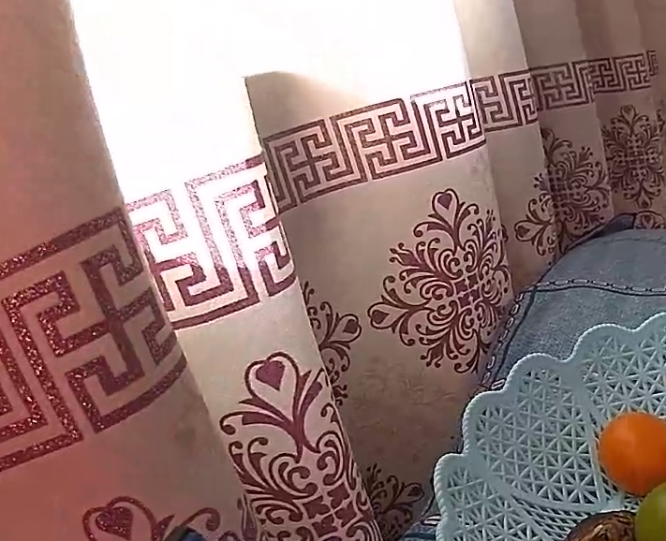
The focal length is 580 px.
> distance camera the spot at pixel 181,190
18.8 cm
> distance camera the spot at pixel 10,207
12.2 cm
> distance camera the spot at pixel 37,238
12.5 cm
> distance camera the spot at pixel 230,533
16.2 cm
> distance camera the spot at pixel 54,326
12.9 cm
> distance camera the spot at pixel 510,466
23.0 cm
